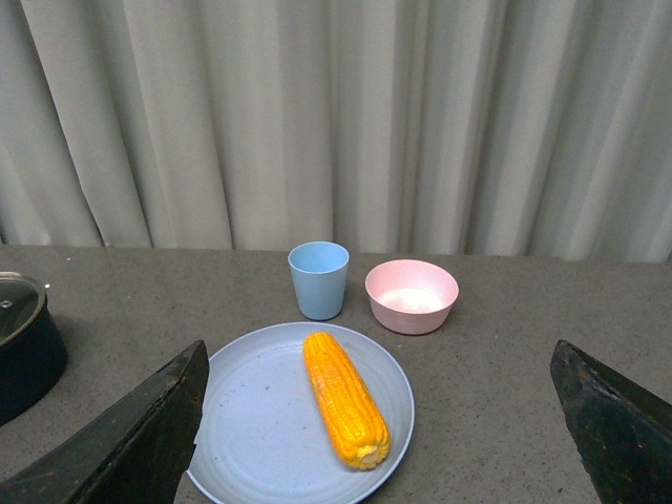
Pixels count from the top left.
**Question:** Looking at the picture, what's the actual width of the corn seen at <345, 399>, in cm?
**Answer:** 5.0cm

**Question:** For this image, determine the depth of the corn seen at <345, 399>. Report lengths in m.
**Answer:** 0.380m

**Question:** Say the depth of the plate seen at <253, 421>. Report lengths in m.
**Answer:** 0.411m

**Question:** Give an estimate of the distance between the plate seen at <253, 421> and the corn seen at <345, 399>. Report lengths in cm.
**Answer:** 10.1cm

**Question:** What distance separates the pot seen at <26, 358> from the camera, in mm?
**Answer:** 428mm

